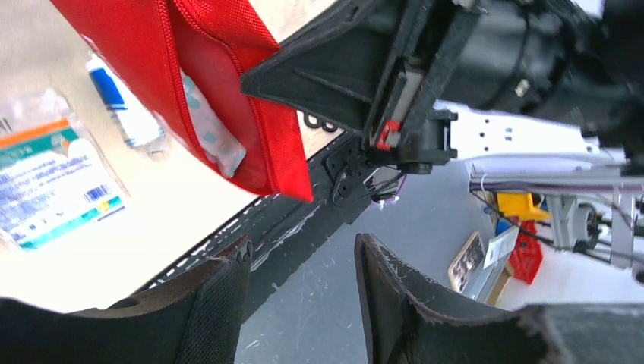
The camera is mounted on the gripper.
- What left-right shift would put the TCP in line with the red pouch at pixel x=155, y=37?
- Lining my fingers up with the red pouch at pixel x=155, y=37 takes a sideways move of 7.3 cm to the left.
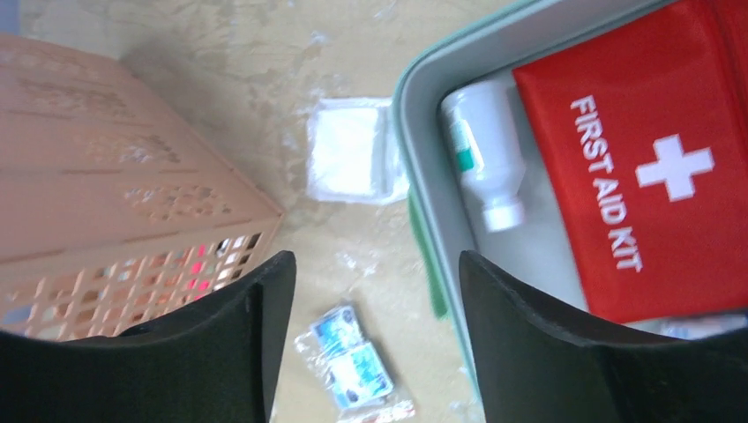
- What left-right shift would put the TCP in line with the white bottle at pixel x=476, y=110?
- Lining my fingers up with the white bottle at pixel x=476, y=110 takes a sideways move of 6.5 cm to the right.
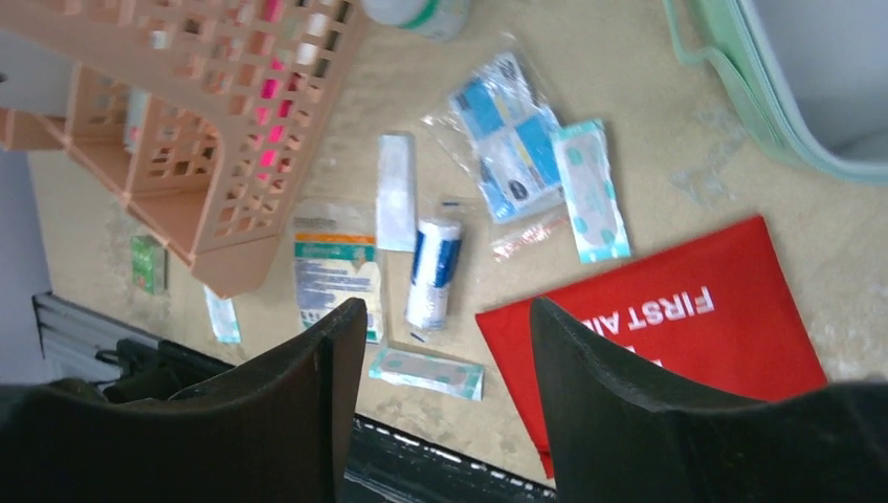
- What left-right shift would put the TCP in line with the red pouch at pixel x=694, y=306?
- Lining my fingers up with the red pouch at pixel x=694, y=306 takes a sideways move of 14.4 cm to the right.
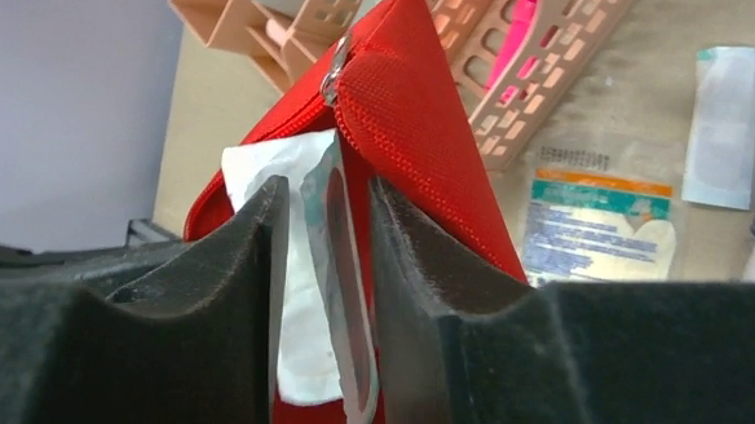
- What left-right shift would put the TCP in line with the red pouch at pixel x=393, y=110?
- Lining my fingers up with the red pouch at pixel x=393, y=110 takes a sideways move of 1.7 cm to the right.
